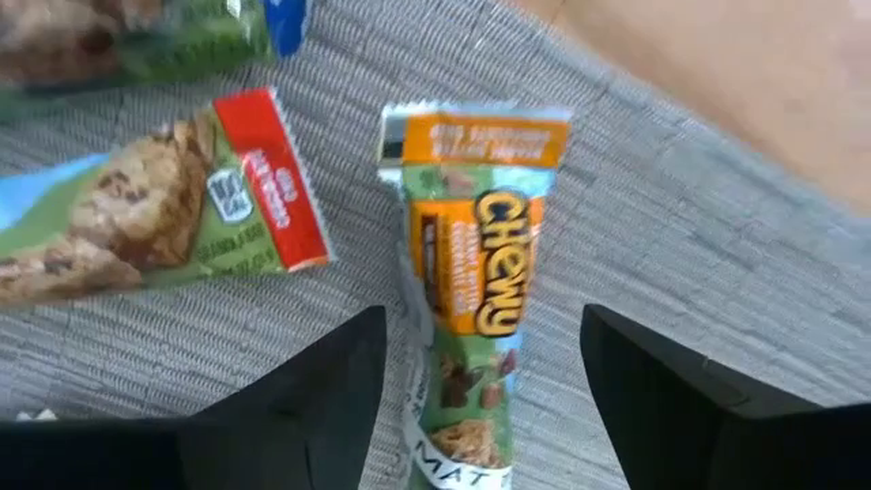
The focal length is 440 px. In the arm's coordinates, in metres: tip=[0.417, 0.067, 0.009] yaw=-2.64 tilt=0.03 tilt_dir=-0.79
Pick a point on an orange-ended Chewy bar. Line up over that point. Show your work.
Orange-ended Chewy bar: at (479, 259)
Spot straight below the gripper: (483, 321)
Gap right in the image ≈ -0.002 m
Gap up in the image ≈ 0.018 m
Image right, in the arm's axes = (cos(yaw), sin(yaw)) = (cos(-2.64), sin(-2.64)) = (-0.877, -0.481)
Image up, in the arm's axes = (-sin(yaw), cos(yaw)) = (0.481, -0.877)
Move = gap right × image right + gap up × image up = -0.002 × (-0.877, -0.481) + 0.018 × (0.481, -0.877) = (0.010, -0.015) m
New position = tip + move = (0.417, 0.067) + (0.010, -0.015) = (0.427, 0.052) m
Distance to move = √(0.010² + (-0.015)²) = 0.018 m
Lined up to begin with (within 0.02 m)? 0.018 < 0.02, so yes
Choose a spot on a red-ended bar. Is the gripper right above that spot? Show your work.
Red-ended bar: at (165, 219)
Spot straight below the gripper: (483, 321)
Gap right in the image ≈ -0.069 m
Gap up in the image ≈ 0.029 m
Image right, in the arm's axes = (cos(yaw), sin(yaw)) = (cos(-2.64), sin(-2.64)) = (-0.877, -0.481)
Image up, in the arm's axes = (-sin(yaw), cos(yaw)) = (0.481, -0.877)
Move = gap right × image right + gap up × image up = -0.069 × (-0.877, -0.481) + 0.029 × (0.481, -0.877) = (0.074, 0.008) m
New position = tip + move = (0.417, 0.067) + (0.074, 0.008) = (0.491, 0.075) m
Distance to move = √(0.074² + 0.008²) = 0.074 m
Lined up (within 0.02 m)? 0.074 ≥ 0.02, so no
